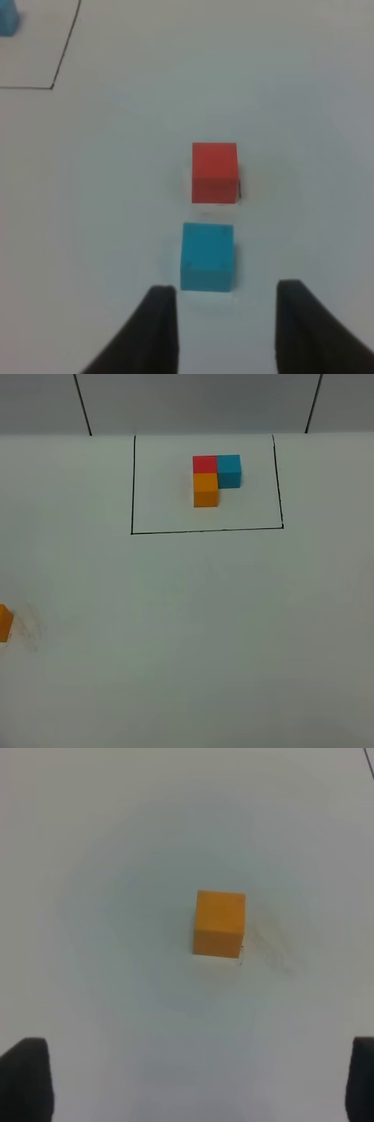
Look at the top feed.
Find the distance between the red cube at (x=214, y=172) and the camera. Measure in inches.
14.8
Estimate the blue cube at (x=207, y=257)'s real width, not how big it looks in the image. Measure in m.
0.046
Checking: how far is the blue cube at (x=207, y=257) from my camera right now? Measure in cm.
33.2
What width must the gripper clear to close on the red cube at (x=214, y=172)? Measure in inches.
1.8
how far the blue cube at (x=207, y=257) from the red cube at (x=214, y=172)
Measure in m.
0.085
